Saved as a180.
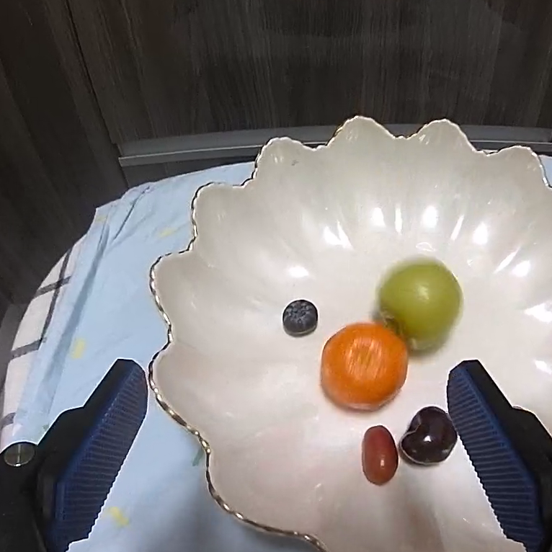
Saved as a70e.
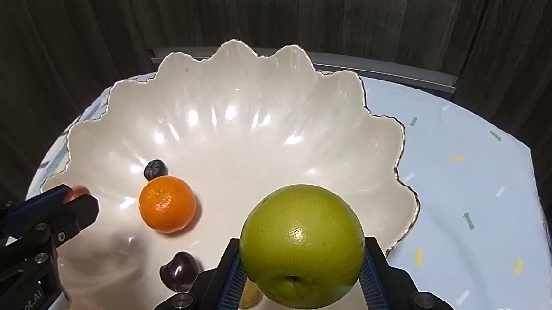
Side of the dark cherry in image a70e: left.
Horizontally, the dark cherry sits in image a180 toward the right.
